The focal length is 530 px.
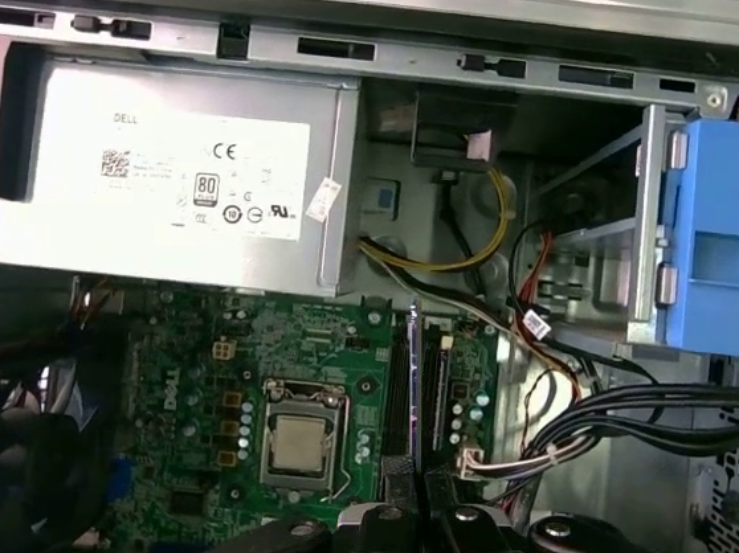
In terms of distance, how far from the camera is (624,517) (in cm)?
34.3

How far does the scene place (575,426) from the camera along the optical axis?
26.4cm

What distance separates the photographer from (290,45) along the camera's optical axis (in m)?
0.183

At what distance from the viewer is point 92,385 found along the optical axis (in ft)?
0.878

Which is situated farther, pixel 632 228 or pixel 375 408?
pixel 375 408

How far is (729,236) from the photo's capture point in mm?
176

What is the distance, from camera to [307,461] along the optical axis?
0.324 metres

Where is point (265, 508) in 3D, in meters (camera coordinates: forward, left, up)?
(0.329, 0.065, -0.145)

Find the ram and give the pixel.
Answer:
[413,373]

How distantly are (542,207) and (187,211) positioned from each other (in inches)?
8.66

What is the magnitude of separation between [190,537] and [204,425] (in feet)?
0.231

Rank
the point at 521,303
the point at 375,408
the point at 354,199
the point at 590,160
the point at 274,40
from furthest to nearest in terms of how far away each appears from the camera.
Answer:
the point at 375,408 → the point at 521,303 → the point at 590,160 → the point at 354,199 → the point at 274,40

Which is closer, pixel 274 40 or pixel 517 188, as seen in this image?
pixel 274 40

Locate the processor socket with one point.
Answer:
[297, 446]

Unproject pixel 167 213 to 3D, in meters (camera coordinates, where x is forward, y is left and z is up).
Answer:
(0.192, 0.073, 0.023)

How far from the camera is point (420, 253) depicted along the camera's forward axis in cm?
34.0

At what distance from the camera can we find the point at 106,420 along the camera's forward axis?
0.920 ft

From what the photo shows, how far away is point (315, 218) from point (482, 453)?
190 mm

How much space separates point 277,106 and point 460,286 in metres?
0.186
